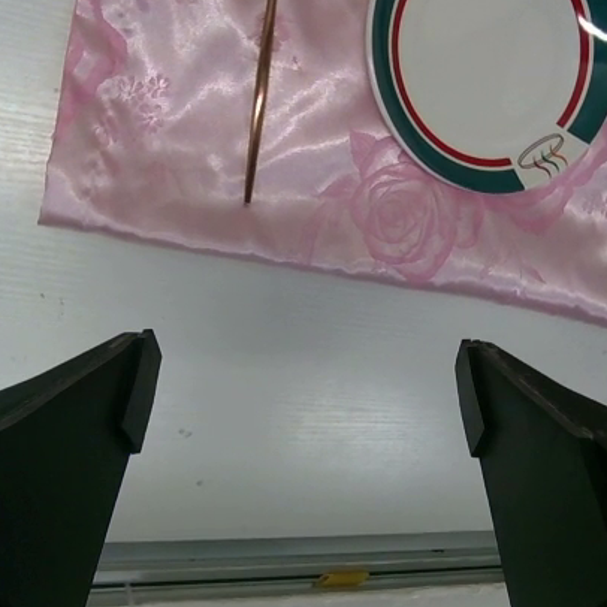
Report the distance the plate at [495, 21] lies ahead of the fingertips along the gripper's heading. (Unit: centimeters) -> 32.2 cm.
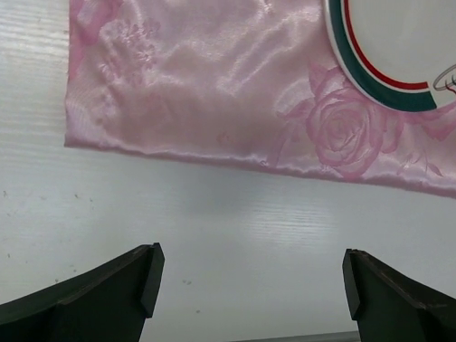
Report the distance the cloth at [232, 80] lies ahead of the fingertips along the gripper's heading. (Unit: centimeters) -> 18.4 cm.
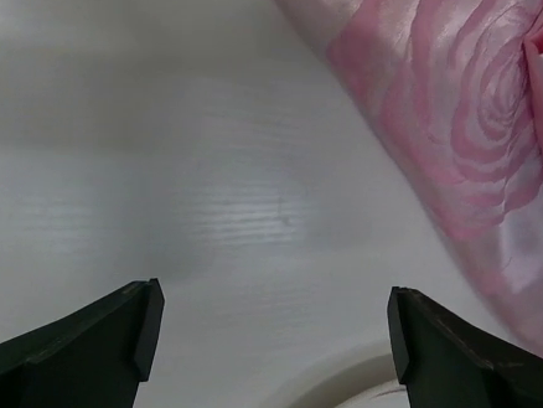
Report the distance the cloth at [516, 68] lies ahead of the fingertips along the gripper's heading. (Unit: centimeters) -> 10.9 cm.
